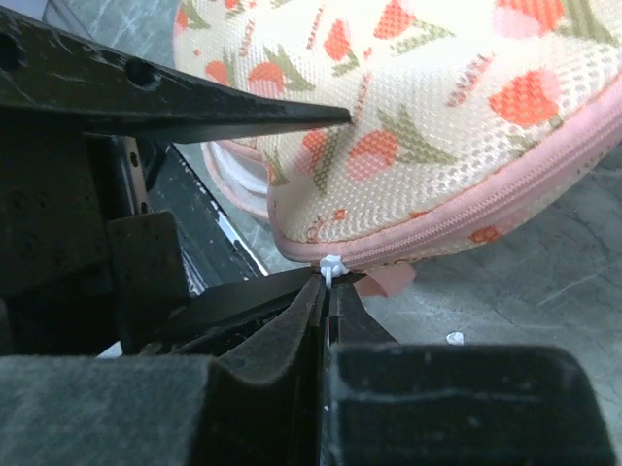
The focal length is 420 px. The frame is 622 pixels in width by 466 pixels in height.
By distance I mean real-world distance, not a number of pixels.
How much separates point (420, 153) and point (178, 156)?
0.329 metres

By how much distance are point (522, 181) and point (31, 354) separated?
0.146 metres

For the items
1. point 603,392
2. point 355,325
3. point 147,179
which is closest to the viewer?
point 355,325

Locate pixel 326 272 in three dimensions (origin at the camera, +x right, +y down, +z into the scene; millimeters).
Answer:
(5, 13, 136)

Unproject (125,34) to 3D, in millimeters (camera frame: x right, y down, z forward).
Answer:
(-205, -222, 486)

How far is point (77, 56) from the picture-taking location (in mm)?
105

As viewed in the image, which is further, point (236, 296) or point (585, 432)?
point (236, 296)

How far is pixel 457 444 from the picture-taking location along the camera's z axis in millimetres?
28

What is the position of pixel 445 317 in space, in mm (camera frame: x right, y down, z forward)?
(78, 49, 237)

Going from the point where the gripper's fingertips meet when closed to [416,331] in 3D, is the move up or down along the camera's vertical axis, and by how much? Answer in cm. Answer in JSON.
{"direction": "down", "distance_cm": 4.1}

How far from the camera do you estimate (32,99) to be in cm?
9.6

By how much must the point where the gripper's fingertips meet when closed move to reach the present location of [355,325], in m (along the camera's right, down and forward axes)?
(0.002, 0.003, -0.056)

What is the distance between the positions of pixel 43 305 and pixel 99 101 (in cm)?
6.4

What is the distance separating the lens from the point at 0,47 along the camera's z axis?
92mm

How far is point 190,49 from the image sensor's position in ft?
0.713

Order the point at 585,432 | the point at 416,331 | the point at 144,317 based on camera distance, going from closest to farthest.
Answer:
the point at 585,432
the point at 144,317
the point at 416,331

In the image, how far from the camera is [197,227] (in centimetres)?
39.0

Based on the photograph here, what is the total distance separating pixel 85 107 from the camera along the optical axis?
0.105m

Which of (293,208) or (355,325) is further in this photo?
(293,208)

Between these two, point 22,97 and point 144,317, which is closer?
point 22,97

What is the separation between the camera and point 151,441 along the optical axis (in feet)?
0.100

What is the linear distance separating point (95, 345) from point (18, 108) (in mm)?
82

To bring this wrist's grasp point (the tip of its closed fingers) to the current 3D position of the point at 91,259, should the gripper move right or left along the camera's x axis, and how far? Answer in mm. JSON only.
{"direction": "left", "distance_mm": 71}

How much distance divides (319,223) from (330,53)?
7.5cm

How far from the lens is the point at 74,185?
0.405ft

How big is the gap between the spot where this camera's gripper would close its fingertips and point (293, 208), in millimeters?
34

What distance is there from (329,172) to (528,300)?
13.1cm
